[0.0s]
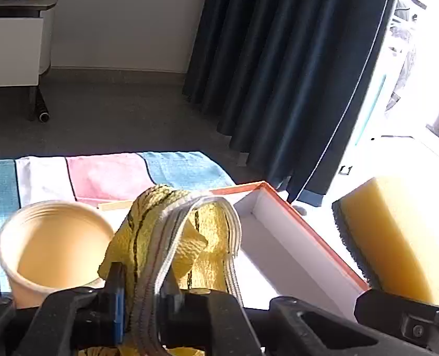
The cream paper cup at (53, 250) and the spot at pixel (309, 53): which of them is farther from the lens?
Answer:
the spot at pixel (309, 53)
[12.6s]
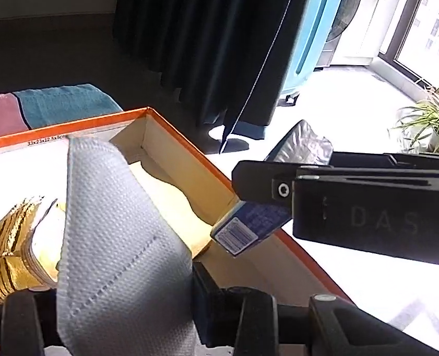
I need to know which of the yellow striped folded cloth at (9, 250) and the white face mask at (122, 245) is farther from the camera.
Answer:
the yellow striped folded cloth
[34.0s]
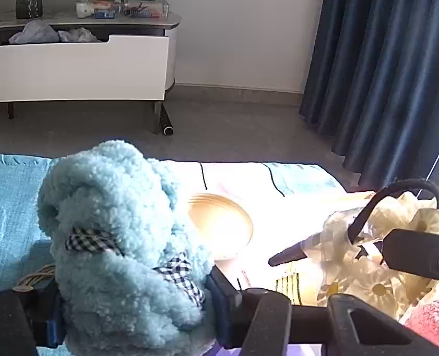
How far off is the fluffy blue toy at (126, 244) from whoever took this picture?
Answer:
roughly 3.9 in
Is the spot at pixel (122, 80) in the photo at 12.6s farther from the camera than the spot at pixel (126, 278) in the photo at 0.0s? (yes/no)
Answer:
yes
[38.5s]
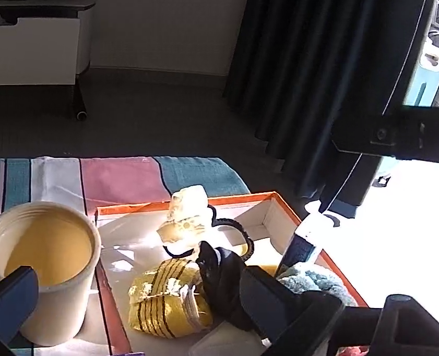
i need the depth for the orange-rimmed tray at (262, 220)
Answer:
roughly 19.4 in
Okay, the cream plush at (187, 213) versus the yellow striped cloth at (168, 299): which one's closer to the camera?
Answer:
the yellow striped cloth
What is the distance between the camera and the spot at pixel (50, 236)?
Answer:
roughly 11.1 in
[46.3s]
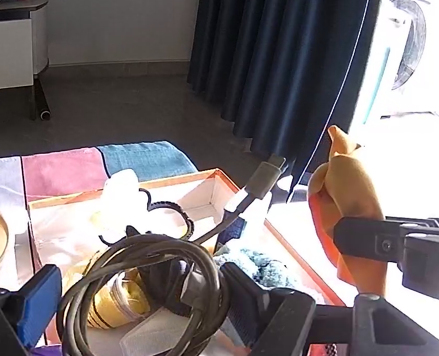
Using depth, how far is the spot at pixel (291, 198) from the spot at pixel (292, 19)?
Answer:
roughly 21.0 in
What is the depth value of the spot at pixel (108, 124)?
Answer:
roughly 53.1 in
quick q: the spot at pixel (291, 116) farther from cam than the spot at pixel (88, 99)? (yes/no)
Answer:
no
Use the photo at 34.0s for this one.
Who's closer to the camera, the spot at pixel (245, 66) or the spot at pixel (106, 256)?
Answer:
the spot at pixel (106, 256)
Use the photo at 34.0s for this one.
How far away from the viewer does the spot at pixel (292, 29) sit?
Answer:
roughly 67.3 in
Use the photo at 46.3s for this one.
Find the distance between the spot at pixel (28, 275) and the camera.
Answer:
roughly 13.0 in
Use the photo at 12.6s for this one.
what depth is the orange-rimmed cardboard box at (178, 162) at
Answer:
roughly 14.8 in
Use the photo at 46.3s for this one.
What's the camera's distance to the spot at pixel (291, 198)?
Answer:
roughly 46.4 in
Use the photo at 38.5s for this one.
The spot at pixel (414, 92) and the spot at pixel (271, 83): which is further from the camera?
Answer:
the spot at pixel (271, 83)
